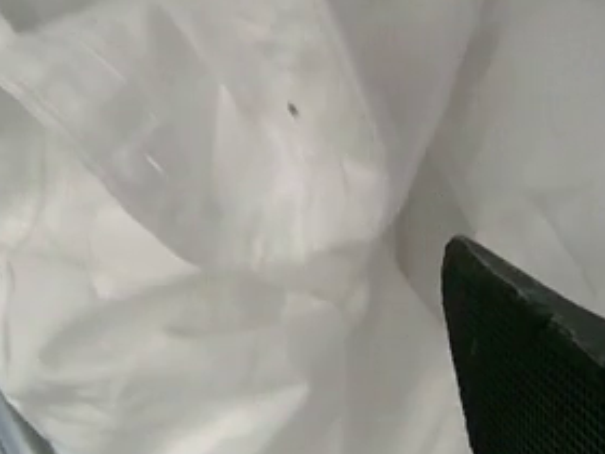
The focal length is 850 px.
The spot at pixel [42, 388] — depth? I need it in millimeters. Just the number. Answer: 280
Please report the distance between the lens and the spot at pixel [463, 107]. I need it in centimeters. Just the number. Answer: 33.4
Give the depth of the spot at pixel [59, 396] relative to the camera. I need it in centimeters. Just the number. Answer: 28.0
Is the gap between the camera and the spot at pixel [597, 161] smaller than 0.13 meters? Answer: no
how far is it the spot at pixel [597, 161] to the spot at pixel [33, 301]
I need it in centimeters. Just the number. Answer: 19.7
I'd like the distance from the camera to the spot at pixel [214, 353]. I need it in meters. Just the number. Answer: 0.259
